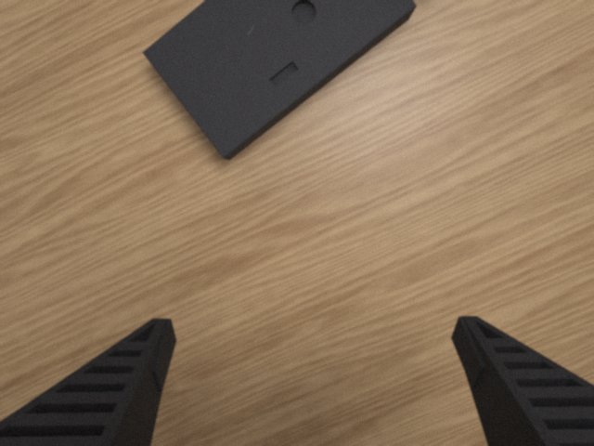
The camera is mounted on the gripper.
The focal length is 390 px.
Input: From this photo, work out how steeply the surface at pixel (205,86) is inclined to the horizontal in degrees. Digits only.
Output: 0
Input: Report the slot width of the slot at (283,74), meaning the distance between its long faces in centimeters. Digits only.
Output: 0.5
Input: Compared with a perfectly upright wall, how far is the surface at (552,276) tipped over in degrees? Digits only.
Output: 90
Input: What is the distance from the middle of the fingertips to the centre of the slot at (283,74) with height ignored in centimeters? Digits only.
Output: 10.0
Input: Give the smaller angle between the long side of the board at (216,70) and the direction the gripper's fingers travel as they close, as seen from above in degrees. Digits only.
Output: 37
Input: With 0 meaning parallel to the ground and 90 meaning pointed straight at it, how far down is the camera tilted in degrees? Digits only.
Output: 85
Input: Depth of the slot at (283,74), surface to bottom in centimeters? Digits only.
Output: 0.3
